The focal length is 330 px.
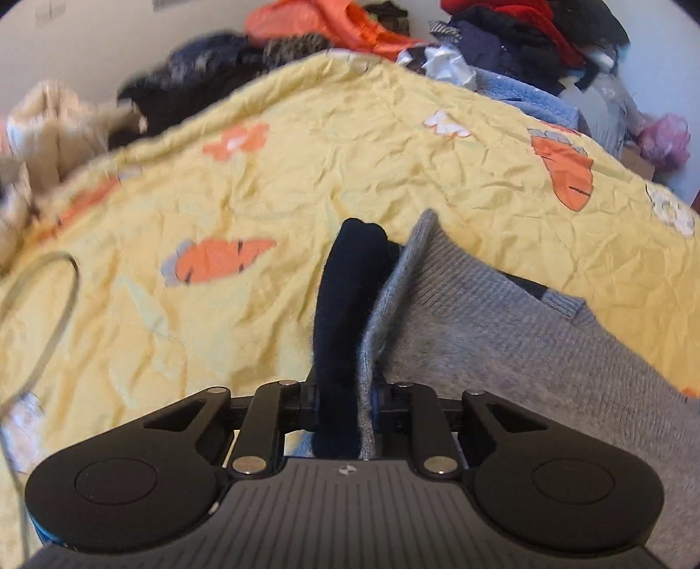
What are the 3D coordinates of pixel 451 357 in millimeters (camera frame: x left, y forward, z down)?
(-52, 152, 31)

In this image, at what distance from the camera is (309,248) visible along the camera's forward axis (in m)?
0.240

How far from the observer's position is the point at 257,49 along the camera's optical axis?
20.55 inches

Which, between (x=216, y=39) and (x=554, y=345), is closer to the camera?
(x=554, y=345)

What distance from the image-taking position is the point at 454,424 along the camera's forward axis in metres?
0.083

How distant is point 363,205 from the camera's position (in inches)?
10.49

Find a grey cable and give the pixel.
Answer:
[67, 311]

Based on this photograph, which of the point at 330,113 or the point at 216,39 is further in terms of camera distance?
the point at 216,39

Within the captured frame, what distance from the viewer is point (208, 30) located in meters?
1.316

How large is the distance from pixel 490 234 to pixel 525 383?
14.0 centimetres

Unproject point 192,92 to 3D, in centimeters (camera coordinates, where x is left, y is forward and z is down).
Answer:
(26.0, 43.0, -33.9)

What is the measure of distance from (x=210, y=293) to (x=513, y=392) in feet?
0.661

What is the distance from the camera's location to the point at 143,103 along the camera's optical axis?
48.6 centimetres

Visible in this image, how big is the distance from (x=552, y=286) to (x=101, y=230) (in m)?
0.429

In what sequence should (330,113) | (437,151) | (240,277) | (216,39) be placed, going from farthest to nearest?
(216,39) → (330,113) → (437,151) → (240,277)

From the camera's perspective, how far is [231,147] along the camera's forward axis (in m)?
0.354

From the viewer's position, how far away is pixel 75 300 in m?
0.219

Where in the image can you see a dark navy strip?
(346, 285)

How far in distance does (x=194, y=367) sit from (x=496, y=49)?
1470 millimetres

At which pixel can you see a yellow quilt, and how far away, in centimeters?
(306,175), 30.0 centimeters
